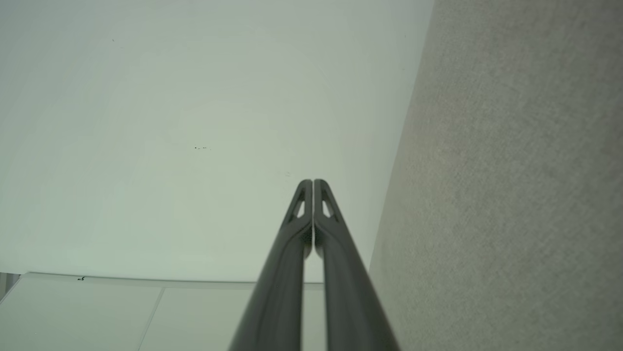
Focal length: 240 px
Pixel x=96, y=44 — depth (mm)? Approximately 513 mm
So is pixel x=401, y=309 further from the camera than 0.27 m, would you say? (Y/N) Y
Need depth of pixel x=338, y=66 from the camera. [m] Approximately 0.541 m
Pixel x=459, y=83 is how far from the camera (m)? Approximately 0.223 m
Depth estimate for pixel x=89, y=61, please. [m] Approximately 0.533 m
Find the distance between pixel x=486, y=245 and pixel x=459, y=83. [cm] Approximately 14.9 cm
